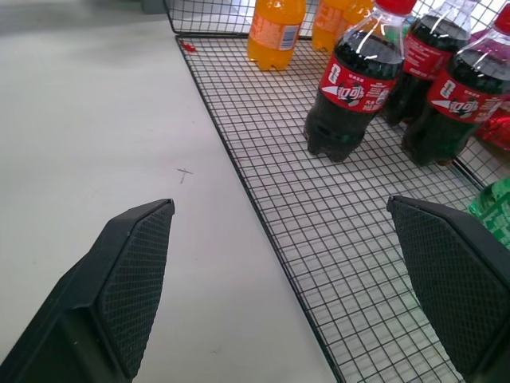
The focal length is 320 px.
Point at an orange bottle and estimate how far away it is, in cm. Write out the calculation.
Location: (276, 17)
Opposite edges: (251, 28), (296, 37)
Size in pixels = √((296 - 251)² + (37 - 28)²) = 46 px
Real size ≈ 5.7 cm
Depth = focal length × real size / size in pixels = 320 × 5.7 / 46 = 39.7 cm
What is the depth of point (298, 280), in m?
0.235
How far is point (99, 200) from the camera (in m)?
0.243
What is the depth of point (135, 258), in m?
0.070
